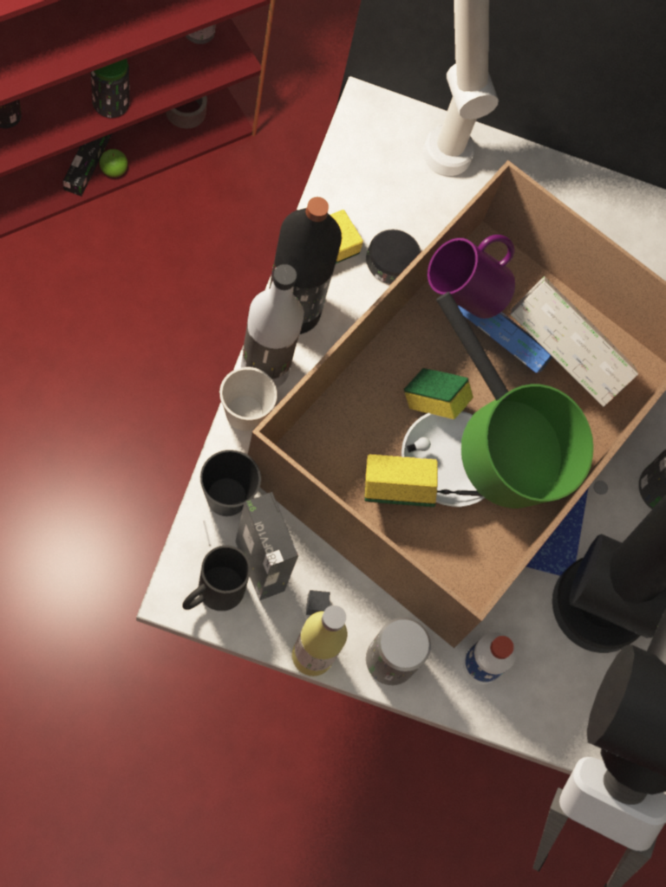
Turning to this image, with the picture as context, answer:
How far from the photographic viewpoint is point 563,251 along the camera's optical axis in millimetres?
2116

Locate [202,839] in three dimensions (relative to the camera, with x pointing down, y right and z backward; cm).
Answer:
(77.1, -25.4, -261.6)

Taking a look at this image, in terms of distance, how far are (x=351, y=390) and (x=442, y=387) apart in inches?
5.77

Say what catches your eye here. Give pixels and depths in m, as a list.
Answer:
- pot (520, 434): 2.014 m
- cup (247, 398): 2.032 m

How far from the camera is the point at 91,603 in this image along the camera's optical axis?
2.752 m

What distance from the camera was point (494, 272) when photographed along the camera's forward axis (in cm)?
194.4

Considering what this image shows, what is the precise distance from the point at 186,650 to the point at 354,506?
883 millimetres

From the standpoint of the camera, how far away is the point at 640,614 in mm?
1836

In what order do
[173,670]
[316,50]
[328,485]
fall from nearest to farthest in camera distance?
[328,485], [173,670], [316,50]

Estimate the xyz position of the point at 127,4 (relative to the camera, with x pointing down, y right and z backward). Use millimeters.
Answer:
(-879, -412, -2695)

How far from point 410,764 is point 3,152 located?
1516 mm

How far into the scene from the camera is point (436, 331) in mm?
2117

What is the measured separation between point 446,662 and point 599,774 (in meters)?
0.522

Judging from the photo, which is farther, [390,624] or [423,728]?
[423,728]

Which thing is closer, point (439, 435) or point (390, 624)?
point (390, 624)

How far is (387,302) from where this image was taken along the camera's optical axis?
6.506 feet

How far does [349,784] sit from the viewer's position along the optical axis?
269.2 centimetres

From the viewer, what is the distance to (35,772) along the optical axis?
261.9 cm
